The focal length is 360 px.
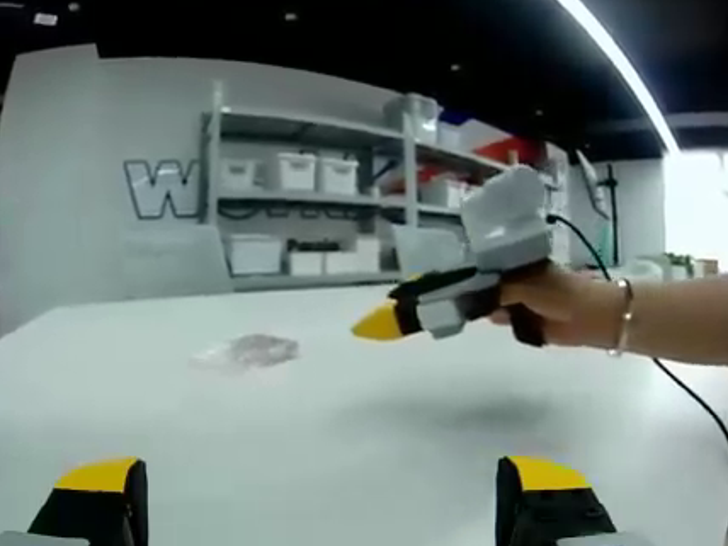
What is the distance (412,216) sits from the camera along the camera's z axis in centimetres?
297.0

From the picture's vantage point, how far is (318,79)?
3170mm

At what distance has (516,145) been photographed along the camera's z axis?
4.69 m

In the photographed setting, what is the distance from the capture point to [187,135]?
255.4cm

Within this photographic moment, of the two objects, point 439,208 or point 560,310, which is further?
point 439,208

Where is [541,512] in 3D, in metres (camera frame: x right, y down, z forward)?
(0.048, 0.058, 0.069)

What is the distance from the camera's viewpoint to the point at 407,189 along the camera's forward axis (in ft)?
9.65

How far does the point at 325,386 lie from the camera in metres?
0.35

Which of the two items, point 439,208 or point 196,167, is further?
point 439,208

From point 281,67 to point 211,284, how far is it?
2.56 metres

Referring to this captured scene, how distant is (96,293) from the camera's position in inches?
85.16

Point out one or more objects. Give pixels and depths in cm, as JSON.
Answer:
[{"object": "table", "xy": [330, 458], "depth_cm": 22.0}, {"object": "resealable bag", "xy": [249, 352], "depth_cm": 43.8}]

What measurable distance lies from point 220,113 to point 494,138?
3.78 meters

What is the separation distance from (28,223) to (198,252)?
1820 mm

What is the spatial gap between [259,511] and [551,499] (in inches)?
6.03

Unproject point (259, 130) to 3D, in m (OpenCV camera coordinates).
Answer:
(-0.769, -1.114, 2.546)

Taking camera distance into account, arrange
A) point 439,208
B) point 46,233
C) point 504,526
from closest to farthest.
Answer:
1. point 504,526
2. point 46,233
3. point 439,208

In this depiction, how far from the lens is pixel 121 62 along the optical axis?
2.12m
